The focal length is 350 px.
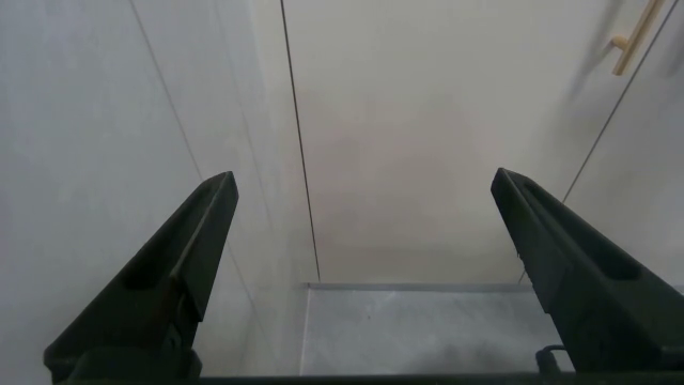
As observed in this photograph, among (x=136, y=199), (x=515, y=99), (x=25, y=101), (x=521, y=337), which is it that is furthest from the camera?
(x=521, y=337)

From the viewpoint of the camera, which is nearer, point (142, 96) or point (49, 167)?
point (49, 167)

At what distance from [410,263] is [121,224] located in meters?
0.61

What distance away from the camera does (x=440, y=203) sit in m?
0.58

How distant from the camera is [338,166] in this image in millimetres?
530

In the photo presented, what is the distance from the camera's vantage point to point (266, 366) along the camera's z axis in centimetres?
43.7

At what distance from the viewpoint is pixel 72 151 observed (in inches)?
5.23

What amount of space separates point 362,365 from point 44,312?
64.8cm

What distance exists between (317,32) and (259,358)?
378 mm

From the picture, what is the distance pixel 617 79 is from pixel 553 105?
7.5cm

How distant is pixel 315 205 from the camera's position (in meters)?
0.59

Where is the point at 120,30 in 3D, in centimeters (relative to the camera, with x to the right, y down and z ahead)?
(-10.2, -7.8, 16.1)

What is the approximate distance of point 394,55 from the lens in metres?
0.41

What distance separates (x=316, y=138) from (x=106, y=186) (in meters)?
0.36

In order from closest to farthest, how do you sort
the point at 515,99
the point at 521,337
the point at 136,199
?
the point at 136,199 < the point at 515,99 < the point at 521,337

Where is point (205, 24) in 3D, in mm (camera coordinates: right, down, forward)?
(-101, -131, 259)

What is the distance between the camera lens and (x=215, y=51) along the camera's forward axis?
0.915ft

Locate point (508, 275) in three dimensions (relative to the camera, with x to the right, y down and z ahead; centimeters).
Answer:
(35.2, 16.1, 72.6)

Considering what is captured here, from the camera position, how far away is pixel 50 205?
123 mm

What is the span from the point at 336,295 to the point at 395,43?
54.7cm

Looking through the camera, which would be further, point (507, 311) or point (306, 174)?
point (507, 311)

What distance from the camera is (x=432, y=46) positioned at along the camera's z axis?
40.4cm

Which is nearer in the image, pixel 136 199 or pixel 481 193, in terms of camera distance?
pixel 136 199
